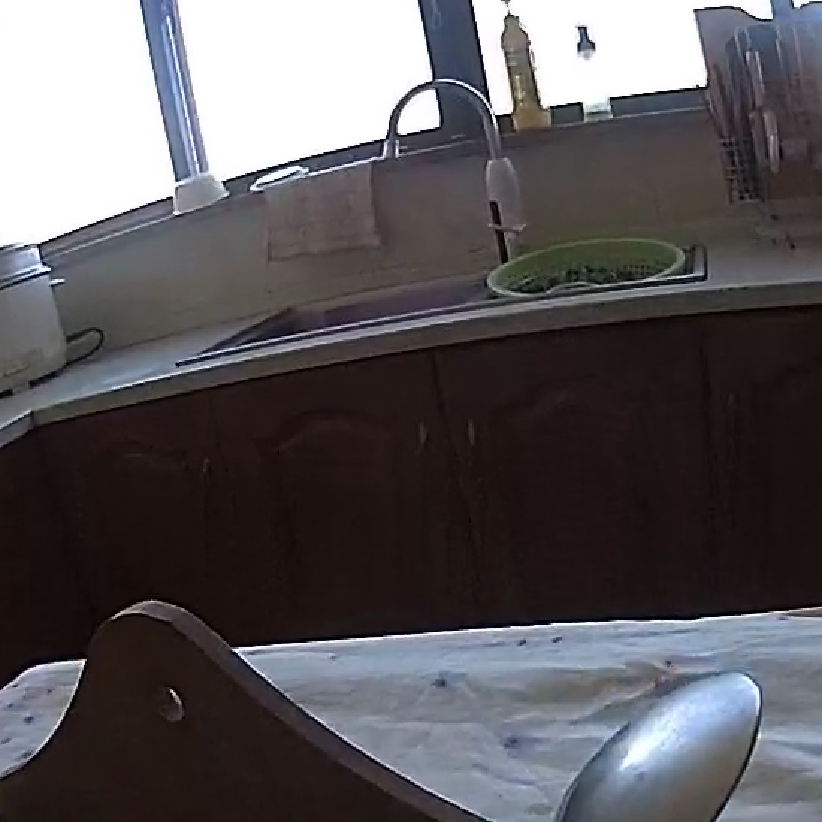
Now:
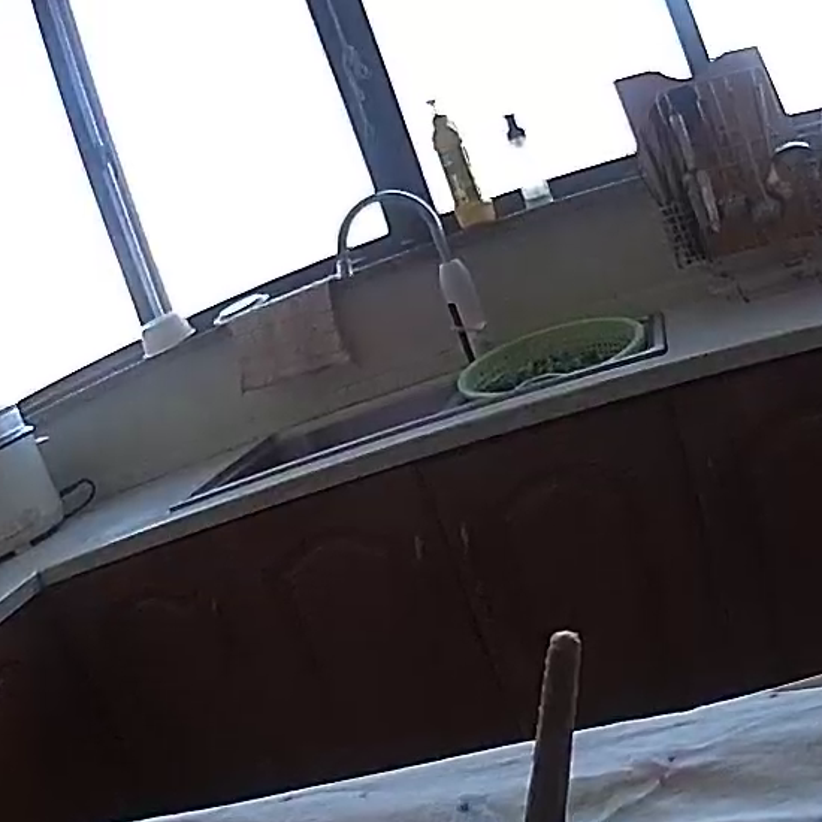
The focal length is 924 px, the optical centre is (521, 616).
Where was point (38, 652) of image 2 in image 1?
[19, 491]
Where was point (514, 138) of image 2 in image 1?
[584, 50]
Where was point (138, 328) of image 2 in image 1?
[171, 183]
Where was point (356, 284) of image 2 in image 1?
[399, 170]
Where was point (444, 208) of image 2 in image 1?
[501, 108]
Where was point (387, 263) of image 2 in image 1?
[434, 153]
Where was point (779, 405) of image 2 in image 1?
[811, 352]
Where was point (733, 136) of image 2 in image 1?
[806, 82]
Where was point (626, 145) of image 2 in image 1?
[697, 76]
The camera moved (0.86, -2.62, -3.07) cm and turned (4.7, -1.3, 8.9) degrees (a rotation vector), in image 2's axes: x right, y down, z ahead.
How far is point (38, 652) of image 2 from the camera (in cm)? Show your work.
In image 1: (19, 491)
Lens distortion: too large to triangulate
Depth by eye ≈ 136.5 cm
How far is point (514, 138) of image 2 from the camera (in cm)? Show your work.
In image 1: (584, 50)
Lens distortion: too large to triangulate
Depth by eye ≈ 158.2 cm
